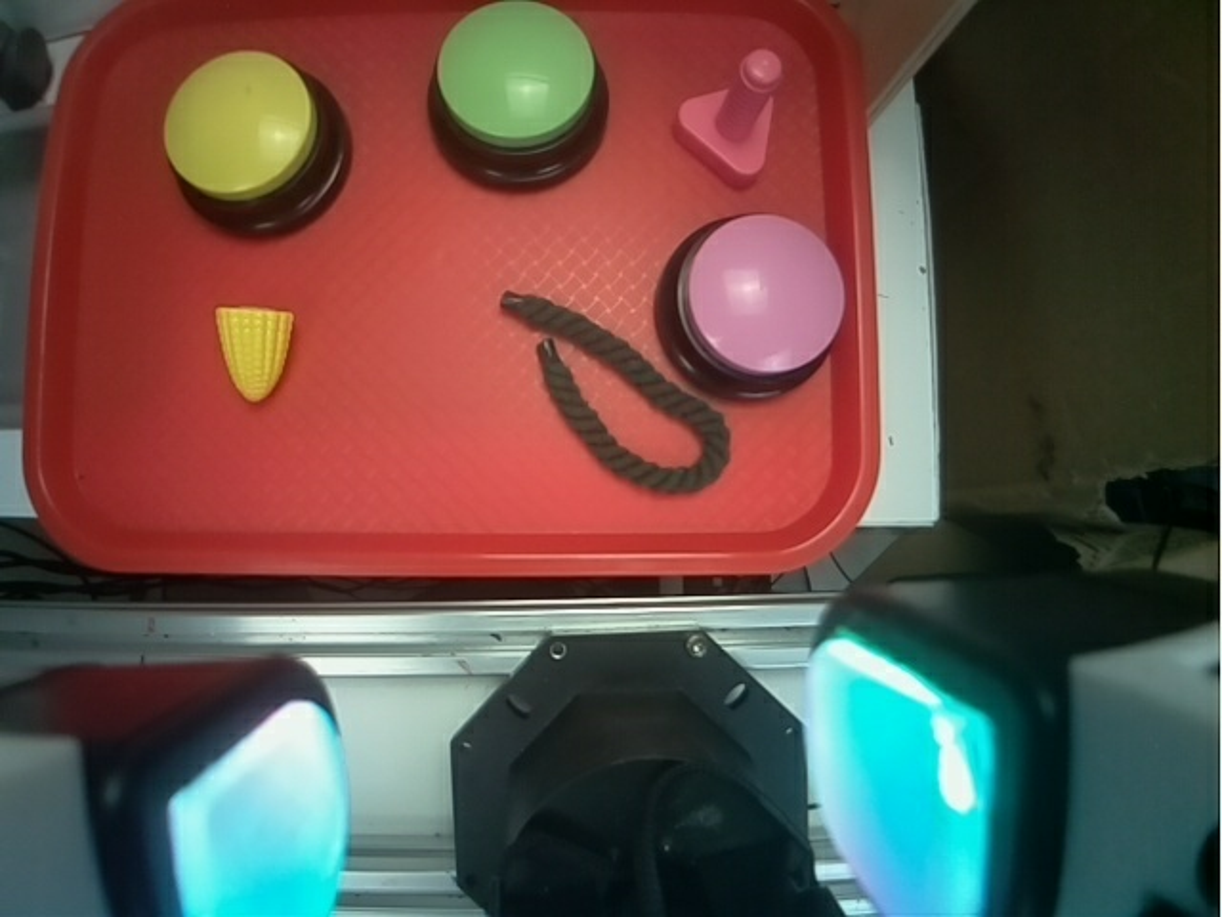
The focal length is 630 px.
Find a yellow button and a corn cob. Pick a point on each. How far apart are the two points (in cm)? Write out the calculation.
Yellow button: pixel (241, 125), depth ≈ 27.0 cm
Corn cob: pixel (254, 352), depth ≈ 28.4 cm
Gap in the image plane ≈ 10.1 cm
Depth gap = 28.4 - 27.0 = 1.4 cm
Straight-line distance = sqrt(gap in the image plane^2 + depth gap^2) = sqrt(10.1^2 + 1.4^2) = 10.2 cm
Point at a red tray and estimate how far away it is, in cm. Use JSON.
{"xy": [480, 526], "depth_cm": 30.3}
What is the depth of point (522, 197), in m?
0.314
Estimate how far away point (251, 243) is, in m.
0.306
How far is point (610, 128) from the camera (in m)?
0.318
